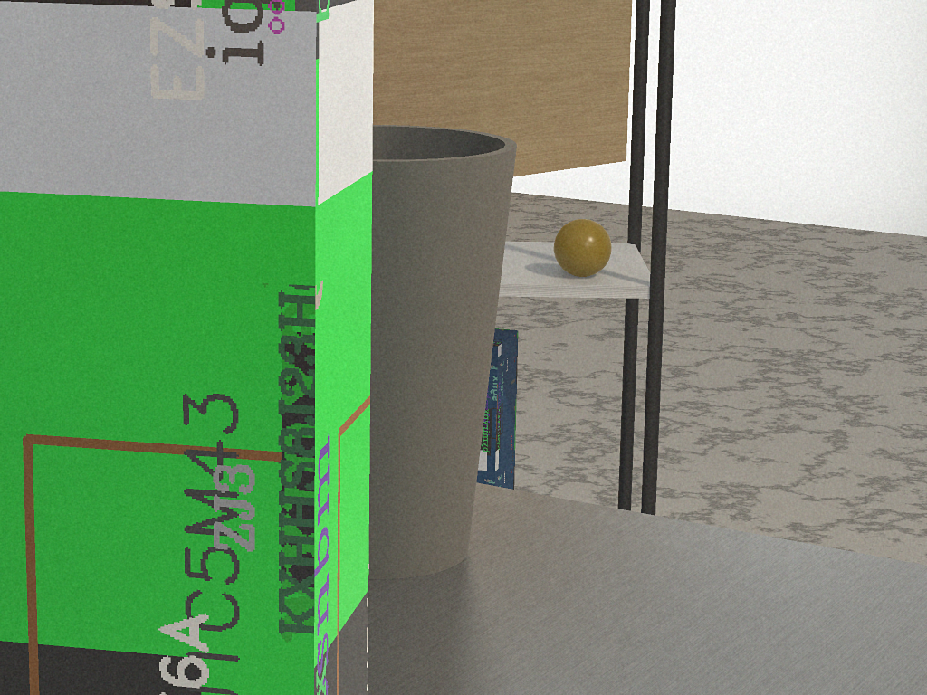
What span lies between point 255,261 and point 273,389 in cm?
1.9

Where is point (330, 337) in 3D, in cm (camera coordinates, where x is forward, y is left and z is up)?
(32.9, 2.0, 0.2)

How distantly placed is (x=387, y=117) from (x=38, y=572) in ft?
17.06

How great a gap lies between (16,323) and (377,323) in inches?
8.96

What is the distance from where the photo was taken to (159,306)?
323mm

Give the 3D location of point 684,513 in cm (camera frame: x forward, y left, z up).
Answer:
(293.7, -29.9, -22.5)

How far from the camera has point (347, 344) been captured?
13.37 inches

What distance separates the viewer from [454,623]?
0.54m

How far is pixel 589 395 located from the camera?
355.5 centimetres

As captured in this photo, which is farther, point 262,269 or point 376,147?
point 376,147

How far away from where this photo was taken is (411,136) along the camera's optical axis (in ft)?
1.98

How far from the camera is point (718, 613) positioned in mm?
553

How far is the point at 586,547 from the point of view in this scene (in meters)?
0.60

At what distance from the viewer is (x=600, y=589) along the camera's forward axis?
568mm

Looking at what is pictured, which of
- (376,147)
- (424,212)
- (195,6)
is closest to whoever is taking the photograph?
(195,6)

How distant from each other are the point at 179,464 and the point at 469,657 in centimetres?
20.5

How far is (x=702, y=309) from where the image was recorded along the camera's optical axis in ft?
13.89

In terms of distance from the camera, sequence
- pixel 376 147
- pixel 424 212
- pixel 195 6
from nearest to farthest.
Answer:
pixel 195 6
pixel 424 212
pixel 376 147

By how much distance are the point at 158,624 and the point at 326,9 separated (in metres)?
0.10

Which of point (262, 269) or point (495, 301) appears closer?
point (262, 269)

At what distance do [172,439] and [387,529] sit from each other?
0.24 m

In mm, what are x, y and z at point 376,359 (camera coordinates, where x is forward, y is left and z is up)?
(553, 22, -3)
